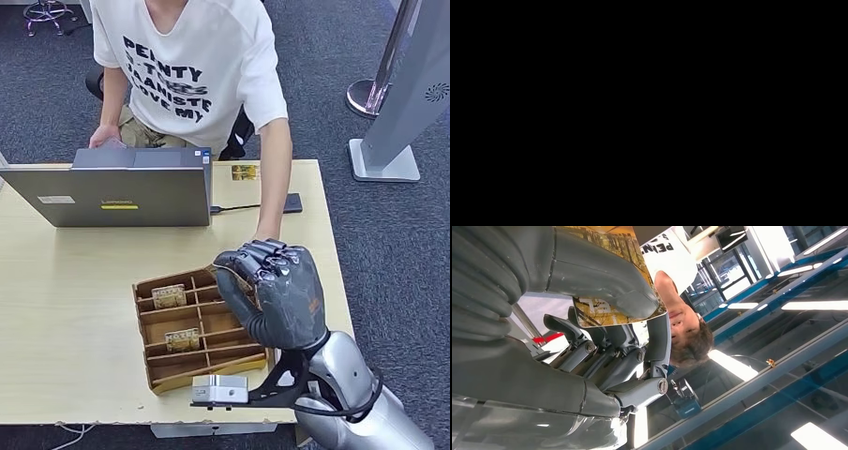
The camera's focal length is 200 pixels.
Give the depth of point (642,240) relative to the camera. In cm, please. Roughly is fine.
Point (642,240) sits about 34 cm away.

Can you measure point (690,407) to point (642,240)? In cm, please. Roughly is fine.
It comes to 220 cm.

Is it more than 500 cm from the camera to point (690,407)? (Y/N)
N.

